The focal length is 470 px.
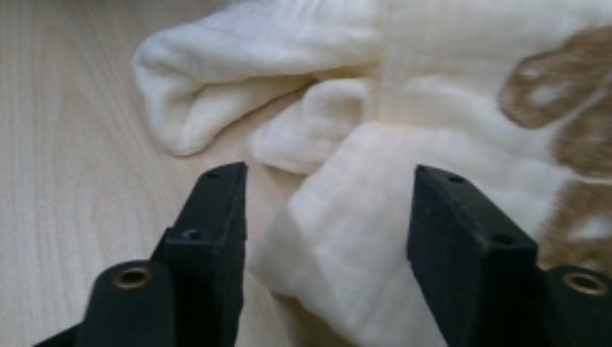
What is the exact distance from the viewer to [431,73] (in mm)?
117

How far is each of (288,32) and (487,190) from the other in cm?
7.0

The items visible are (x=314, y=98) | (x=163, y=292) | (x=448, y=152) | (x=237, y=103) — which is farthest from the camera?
(x=237, y=103)

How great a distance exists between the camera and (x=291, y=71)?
0.134m

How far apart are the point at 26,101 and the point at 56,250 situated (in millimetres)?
69

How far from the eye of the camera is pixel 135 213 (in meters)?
0.145

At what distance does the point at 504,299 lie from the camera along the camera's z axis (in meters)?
0.067

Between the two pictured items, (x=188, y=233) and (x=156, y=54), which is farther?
(x=156, y=54)

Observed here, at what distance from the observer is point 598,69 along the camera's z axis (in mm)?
102

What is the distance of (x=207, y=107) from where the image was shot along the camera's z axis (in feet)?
0.516

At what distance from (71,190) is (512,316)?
13.7cm

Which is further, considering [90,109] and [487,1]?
[90,109]

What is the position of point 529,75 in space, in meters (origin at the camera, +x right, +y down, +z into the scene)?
(0.051, -0.022, 0.107)

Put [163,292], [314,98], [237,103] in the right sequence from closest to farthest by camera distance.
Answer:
[163,292] → [314,98] → [237,103]

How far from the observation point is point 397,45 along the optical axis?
118 millimetres

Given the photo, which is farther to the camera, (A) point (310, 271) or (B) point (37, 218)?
(B) point (37, 218)

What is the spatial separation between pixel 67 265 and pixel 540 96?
0.137 meters

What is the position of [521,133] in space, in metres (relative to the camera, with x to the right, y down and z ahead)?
(0.049, -0.009, 0.109)

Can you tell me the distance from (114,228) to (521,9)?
0.416ft

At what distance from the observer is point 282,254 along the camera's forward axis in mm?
119

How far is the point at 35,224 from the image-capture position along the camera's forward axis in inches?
5.72

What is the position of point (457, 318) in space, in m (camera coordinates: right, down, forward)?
(0.023, 0.023, 0.074)

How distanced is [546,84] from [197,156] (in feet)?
0.344
